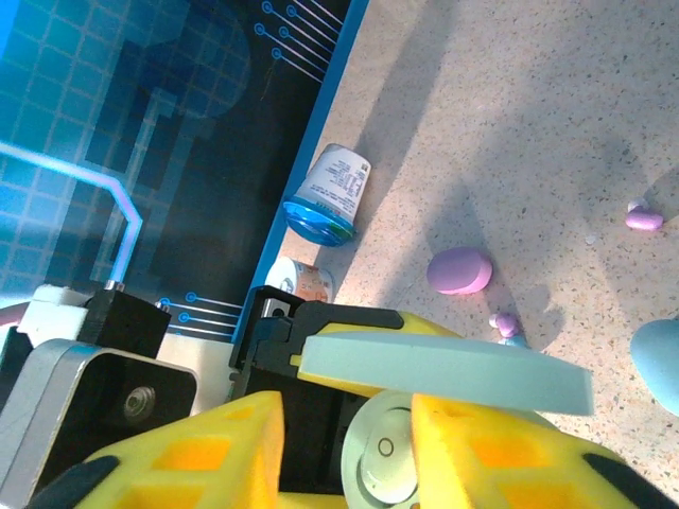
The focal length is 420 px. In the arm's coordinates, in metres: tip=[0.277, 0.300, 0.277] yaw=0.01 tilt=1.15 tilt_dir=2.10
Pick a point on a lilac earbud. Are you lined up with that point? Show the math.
Lilac earbud: at (642, 217)
Going straight down, the gripper lands at: (397, 417)
Error right in the picture ~ 0.028 m
Error up in the picture ~ 0.139 m
Picture right, in the arm's axes = (cos(yaw), sin(yaw)) = (cos(0.01), sin(0.01)) = (1.000, 0.010)
Picture up, in the arm's axes = (-sin(yaw), cos(yaw)) = (-0.010, 1.000)
Move = error right * picture right + error up * picture up = 0.028 * (1.000, 0.010) + 0.139 * (-0.010, 1.000) = (0.027, 0.139) m
New position = tip + move = (0.277, 0.300) + (0.027, 0.139) = (0.304, 0.439) m
Distance to move = sqrt(0.027**2 + 0.139**2) = 0.142 m
Lined up (within 0.02 m)? 0.142 >= 0.02, so no
